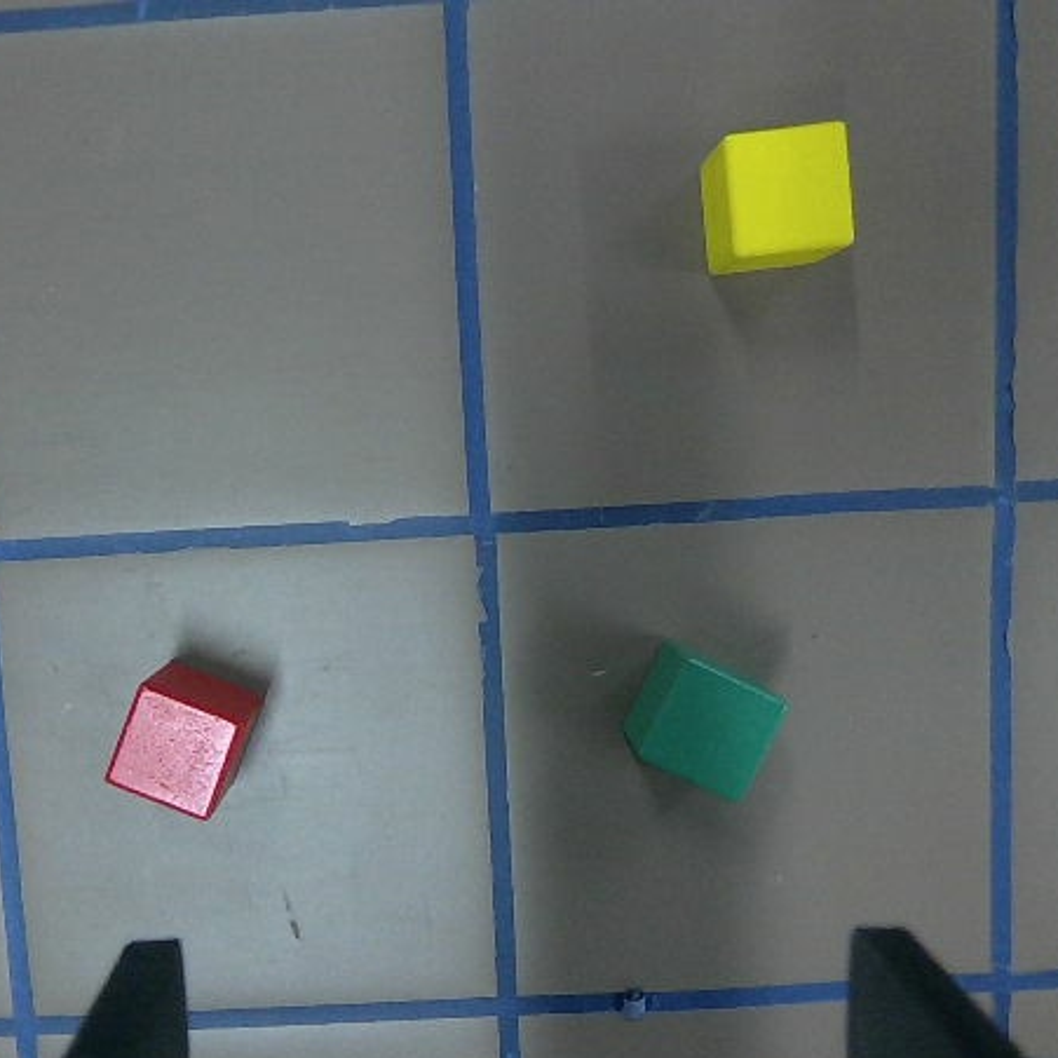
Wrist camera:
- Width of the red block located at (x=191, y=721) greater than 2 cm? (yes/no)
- yes
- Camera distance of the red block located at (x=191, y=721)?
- 0.47 m
